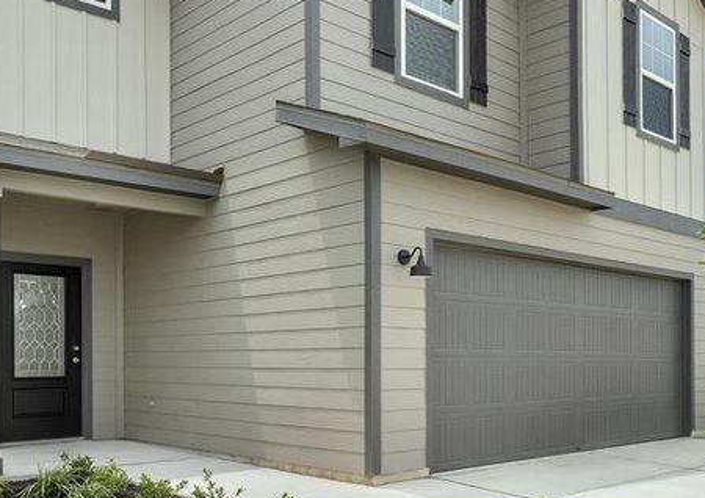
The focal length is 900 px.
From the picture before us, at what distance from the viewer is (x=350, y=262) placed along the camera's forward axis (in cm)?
785

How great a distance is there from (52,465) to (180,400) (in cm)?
174

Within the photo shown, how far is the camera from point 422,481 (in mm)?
7937

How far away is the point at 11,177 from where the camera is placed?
780 cm

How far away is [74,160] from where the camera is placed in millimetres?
8135

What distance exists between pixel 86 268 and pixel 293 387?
333 cm

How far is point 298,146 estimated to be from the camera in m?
8.34

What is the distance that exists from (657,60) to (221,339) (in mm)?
6862

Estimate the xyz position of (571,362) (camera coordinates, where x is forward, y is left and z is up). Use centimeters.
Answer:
(1028, -237, -123)

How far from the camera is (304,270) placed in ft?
27.1

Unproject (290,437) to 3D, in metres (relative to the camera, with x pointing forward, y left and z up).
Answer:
(8.35, 0.57, -1.71)

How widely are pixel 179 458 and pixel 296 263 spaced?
2394mm

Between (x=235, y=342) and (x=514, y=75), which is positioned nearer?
(x=235, y=342)

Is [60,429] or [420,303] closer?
[420,303]

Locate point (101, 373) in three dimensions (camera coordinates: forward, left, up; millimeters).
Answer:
(10272, 2891, -1432)

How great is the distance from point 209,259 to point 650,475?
469 cm

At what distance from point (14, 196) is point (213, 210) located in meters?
2.17

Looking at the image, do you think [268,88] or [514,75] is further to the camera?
[514,75]

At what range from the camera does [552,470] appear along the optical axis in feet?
28.9

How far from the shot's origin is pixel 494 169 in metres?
8.64

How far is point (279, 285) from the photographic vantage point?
8496 mm
